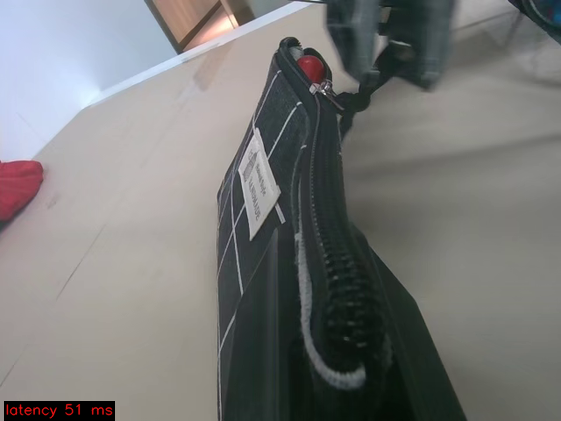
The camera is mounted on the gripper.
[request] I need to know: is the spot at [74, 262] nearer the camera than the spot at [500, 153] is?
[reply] No.
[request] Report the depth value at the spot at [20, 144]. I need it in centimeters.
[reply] 65.9
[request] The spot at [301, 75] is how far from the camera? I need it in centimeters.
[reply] 13.1
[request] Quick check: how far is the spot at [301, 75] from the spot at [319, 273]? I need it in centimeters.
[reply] 9.2
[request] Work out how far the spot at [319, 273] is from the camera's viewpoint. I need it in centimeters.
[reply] 6.2
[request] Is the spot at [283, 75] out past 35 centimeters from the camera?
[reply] No.
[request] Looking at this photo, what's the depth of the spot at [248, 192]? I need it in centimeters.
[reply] 14.3
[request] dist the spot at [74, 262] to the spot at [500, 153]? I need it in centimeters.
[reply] 32.2
